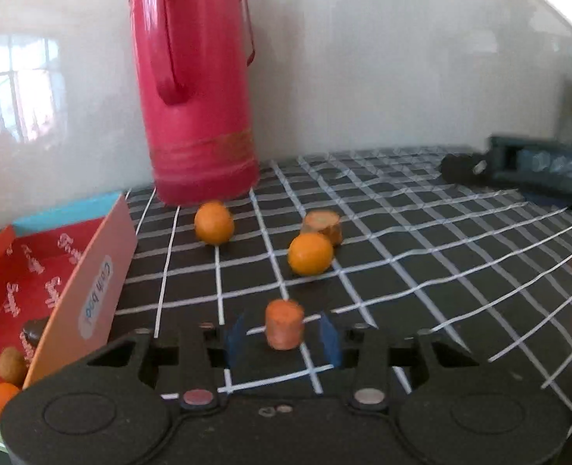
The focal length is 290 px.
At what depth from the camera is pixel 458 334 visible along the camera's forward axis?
0.504 ft

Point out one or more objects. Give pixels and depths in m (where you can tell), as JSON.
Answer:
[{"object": "brown fruit", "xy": [12, 364]}, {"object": "red box", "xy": [39, 276], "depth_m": 0.223}, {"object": "tall red thermos", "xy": [197, 93], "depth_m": 0.280}]

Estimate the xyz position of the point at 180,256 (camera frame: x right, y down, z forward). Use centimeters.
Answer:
(-9.5, 2.1, 25.0)

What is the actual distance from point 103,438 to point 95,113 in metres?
0.495

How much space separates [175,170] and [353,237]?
21.6 centimetres

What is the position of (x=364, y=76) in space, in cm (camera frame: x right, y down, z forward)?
(13.9, -27.7, 45.1)

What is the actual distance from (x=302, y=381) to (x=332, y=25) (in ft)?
1.659

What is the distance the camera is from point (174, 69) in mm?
237

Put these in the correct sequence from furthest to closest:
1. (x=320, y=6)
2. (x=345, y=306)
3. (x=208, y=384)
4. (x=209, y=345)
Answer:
(x=320, y=6), (x=345, y=306), (x=209, y=345), (x=208, y=384)

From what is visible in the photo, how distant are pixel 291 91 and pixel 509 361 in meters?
0.459

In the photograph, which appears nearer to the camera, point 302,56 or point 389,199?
point 389,199

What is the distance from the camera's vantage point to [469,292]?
18.4 cm

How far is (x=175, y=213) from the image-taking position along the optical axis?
32.6 cm

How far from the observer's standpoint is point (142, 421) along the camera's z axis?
4.5 centimetres

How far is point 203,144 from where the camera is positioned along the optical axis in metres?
0.311

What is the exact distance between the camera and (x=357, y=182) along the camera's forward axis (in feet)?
1.201

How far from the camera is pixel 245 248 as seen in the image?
253mm

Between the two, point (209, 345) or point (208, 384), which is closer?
point (208, 384)
